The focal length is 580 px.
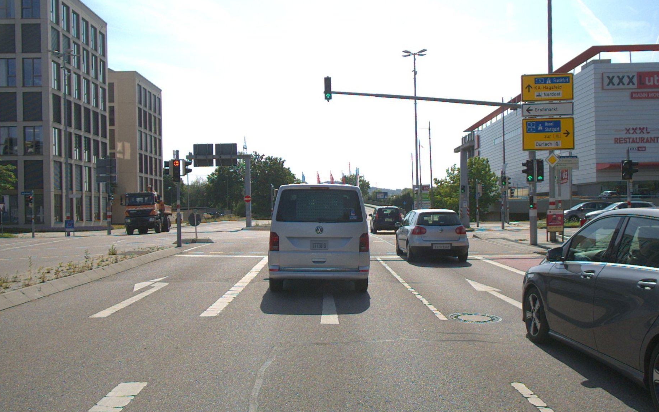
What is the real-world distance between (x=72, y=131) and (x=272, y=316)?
6742 cm

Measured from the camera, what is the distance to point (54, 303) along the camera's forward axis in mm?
9359

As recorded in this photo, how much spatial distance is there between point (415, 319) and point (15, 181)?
54037 millimetres

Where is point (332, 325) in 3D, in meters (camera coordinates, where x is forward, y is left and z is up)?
(7.70, -0.04, -1.51)

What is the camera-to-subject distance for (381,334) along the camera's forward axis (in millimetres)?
7099

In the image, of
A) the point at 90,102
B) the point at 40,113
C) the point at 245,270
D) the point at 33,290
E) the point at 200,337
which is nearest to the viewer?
the point at 200,337

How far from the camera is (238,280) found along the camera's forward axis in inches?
487

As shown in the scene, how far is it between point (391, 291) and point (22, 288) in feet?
20.9

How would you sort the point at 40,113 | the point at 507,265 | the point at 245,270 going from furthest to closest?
1. the point at 40,113
2. the point at 507,265
3. the point at 245,270

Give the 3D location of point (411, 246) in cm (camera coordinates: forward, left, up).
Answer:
(1606, -230, -108)

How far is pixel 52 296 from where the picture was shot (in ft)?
32.8

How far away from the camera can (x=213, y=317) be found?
26.5ft

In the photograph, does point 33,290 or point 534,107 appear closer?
point 33,290

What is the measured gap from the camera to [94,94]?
76.5 meters

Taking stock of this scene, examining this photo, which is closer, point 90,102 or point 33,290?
point 33,290

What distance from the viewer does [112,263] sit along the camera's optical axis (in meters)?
13.7

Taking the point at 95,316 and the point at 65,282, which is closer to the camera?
the point at 95,316

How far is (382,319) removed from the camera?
7991 mm

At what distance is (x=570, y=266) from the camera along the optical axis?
19.7 ft

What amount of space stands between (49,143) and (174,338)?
6342 cm

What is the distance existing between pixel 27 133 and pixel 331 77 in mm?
52346

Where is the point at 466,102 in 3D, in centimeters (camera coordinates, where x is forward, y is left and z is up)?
(2263, -540, 389)

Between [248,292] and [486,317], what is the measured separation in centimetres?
436
